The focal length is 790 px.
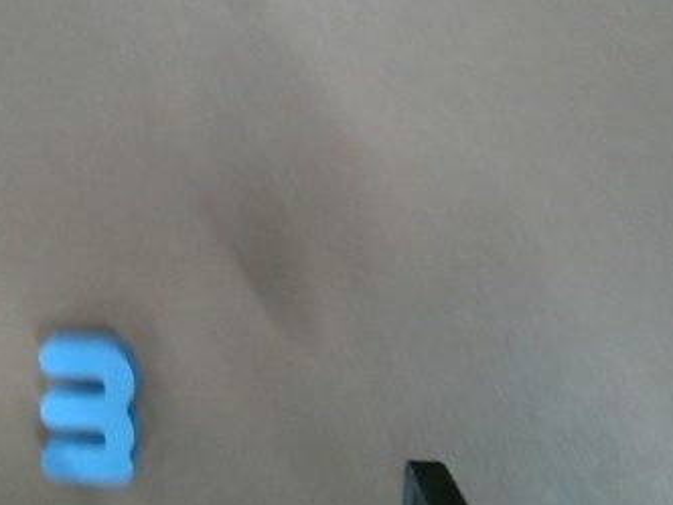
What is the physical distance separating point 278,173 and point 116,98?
44mm

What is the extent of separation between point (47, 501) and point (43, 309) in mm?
54

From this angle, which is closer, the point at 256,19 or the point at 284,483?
the point at 256,19

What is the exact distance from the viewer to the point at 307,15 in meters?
0.183

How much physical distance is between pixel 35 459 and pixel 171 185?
0.083m

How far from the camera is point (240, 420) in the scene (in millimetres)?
204

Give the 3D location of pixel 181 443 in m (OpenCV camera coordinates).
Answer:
(-0.041, 0.050, 0.205)

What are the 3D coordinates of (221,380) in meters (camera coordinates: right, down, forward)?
(-0.030, 0.033, 0.202)

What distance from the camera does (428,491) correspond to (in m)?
0.141

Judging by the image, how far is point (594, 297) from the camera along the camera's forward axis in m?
0.202

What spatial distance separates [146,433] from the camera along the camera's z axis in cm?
20.4

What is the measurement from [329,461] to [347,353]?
0.029 m

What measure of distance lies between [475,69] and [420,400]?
0.271ft

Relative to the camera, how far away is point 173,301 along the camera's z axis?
19.6cm

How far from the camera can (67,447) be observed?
197 millimetres

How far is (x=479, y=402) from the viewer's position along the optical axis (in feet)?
0.678

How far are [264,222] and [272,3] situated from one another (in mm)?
53

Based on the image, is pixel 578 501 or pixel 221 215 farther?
pixel 578 501

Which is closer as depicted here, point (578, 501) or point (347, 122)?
point (347, 122)

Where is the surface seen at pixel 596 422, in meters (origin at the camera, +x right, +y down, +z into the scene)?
(0.064, 0.042, 0.210)

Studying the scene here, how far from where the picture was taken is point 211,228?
0.193 m
